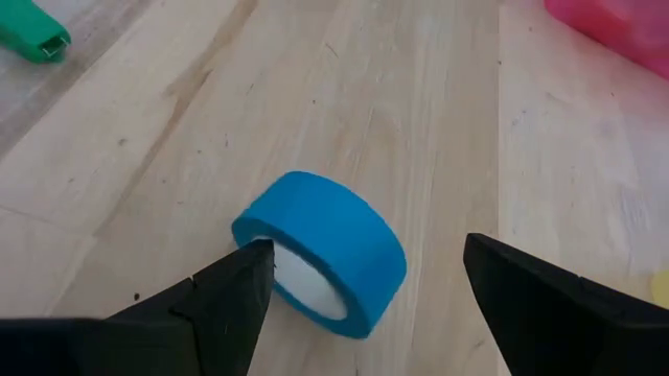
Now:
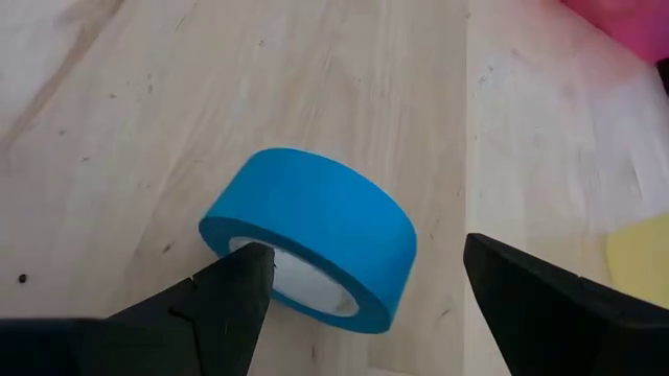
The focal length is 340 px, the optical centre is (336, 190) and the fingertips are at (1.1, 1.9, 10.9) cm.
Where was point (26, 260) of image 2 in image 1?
[137, 280]
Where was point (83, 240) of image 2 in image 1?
[176, 267]
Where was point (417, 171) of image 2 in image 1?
[452, 211]
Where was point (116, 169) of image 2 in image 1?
[201, 210]
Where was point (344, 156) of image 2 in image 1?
[384, 198]
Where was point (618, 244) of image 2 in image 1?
[663, 286]
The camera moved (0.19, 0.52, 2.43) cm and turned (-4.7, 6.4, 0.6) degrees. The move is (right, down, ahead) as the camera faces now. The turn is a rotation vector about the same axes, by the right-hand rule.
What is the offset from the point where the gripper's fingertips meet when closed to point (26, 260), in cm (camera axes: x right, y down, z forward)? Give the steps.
Match in image 1: (137, 280)
Lens distortion: small
Without the rotation = (137, 280) rotated by (4.7, -6.4, -0.6) degrees = (88, 259)
Disparity in x = 88 - 26 = 62 px
Pixels from centre = 88 - 336 = -248 px
Depth = (focal length × move right - pixels from centre × move ahead) / disparity = (340 × 0.19 - (-248) × 2.43) / 62 = (64.6 - (-602.64)) / 62 = 667.24 / 62 = 10.8 cm
Right of the camera ≈ -10.0 cm
Down from the camera ≈ 2.3 cm
Offset = (right, down, depth) - fingertips = (-10.0, 2.3, 10.8) - (1.1, 1.9, 10.9) = (-11.1, 0.4, -0.1) cm
Is that point where the fingertips would close? no
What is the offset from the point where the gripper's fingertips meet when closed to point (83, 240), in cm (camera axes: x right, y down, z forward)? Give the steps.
Match in image 1: (176, 267)
Lens distortion: small
Without the rotation = (176, 267) rotated by (4.7, -6.4, -0.6) degrees = (131, 244)
Disparity in x = 131 - 83 = 48 px
Pixels from centre = 131 - 336 = -205 px
Depth = (focal length × move right - pixels from centre × move ahead) / disparity = (340 × 0.19 - (-205) × 2.43) / 48 = (64.6 - (-498.15)) / 48 = 562.75 / 48 = 11.7 cm
Right of the camera = (x - centre x) × depth / focal length = (83 - 336) × 11.7 / 340 = -8.7 cm
Down from the camera = (y - centre y) × depth / focal length = (240 - 190) × 11.7 / 340 = 1.7 cm
Offset = (right, down, depth) - fingertips = (-8.7, 1.7, 11.7) - (1.1, 1.9, 10.9) = (-9.8, -0.2, 0.8) cm
Is that point where the fingertips would close? no
